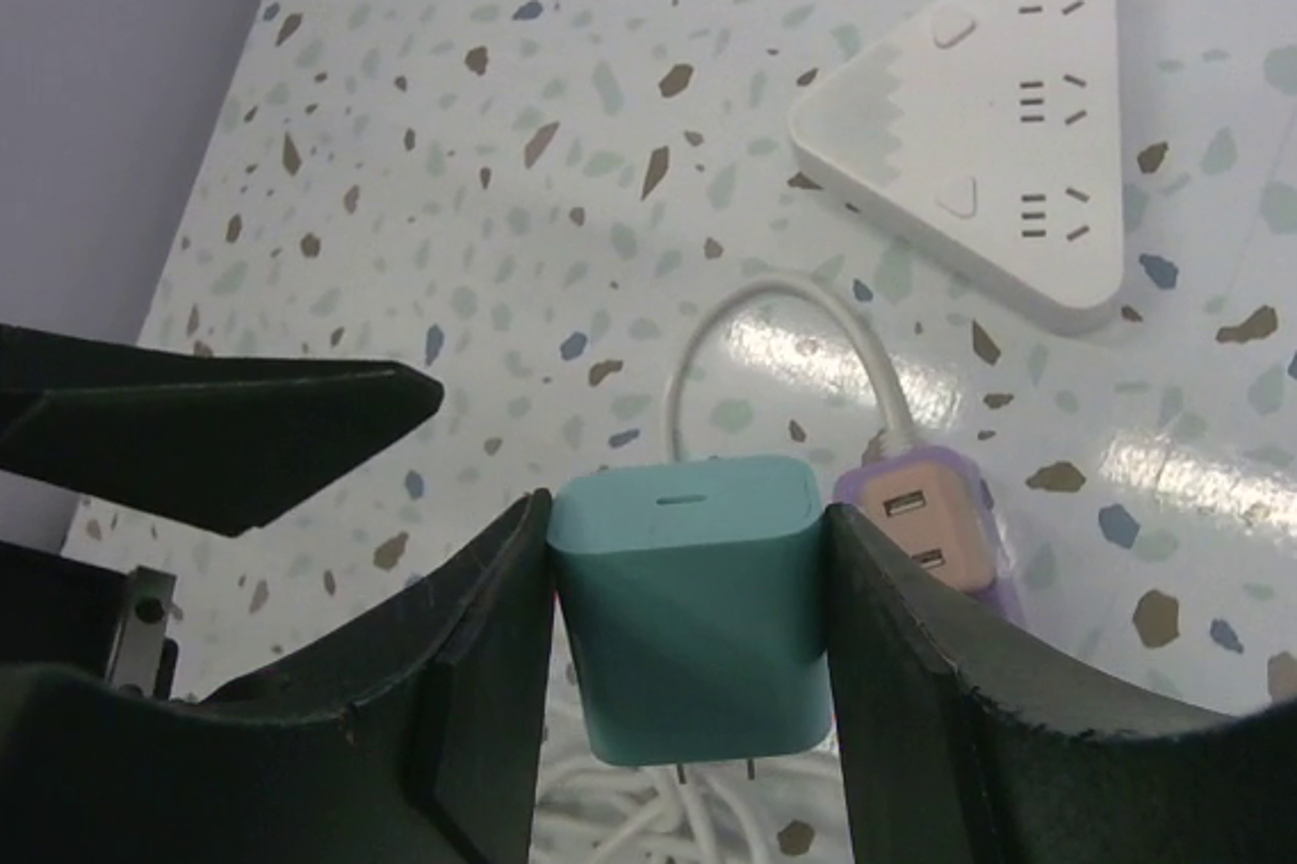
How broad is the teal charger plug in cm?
3.9 cm
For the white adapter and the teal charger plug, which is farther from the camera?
The white adapter
